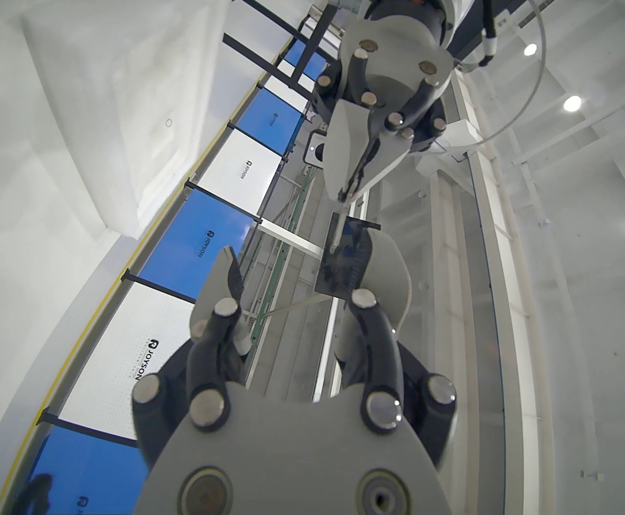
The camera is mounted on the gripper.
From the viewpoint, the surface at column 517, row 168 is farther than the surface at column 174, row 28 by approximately 342 cm.
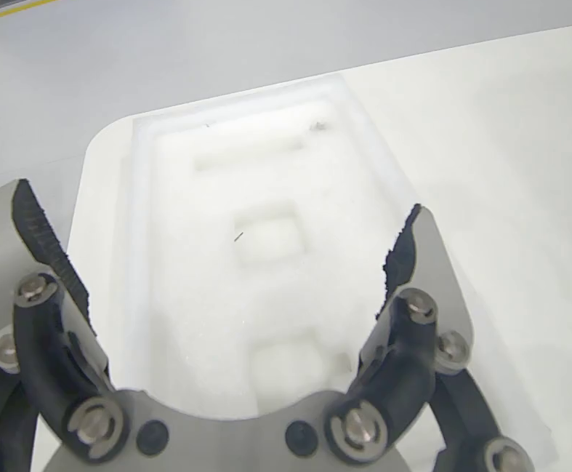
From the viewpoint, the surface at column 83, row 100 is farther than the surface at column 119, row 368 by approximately 124 cm.
